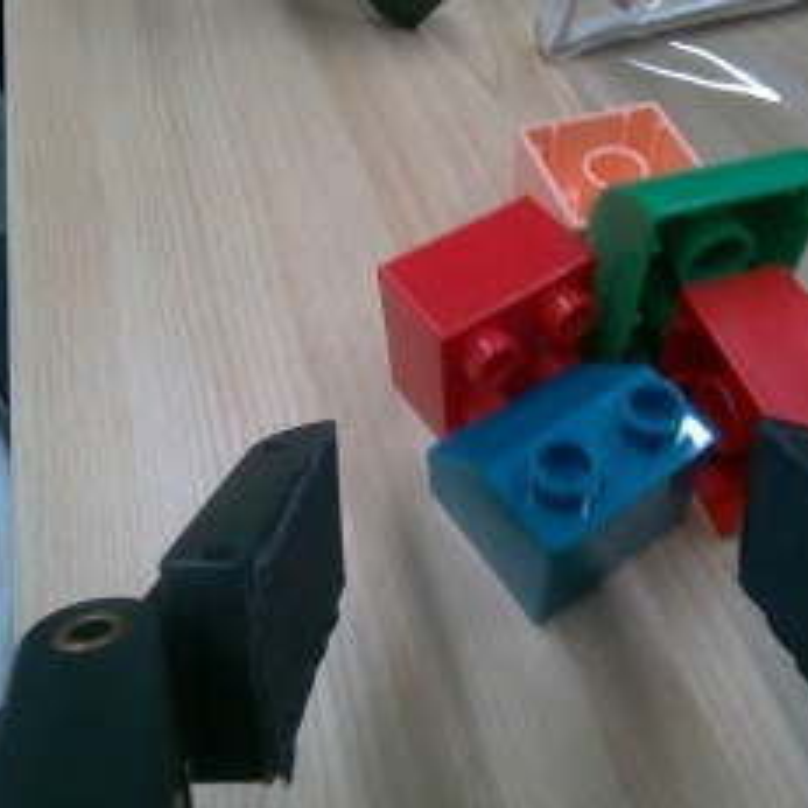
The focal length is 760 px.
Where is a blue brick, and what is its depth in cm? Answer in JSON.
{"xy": [561, 480], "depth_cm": 10.6}
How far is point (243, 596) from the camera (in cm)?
6.5
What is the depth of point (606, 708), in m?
0.116
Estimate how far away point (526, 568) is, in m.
0.113
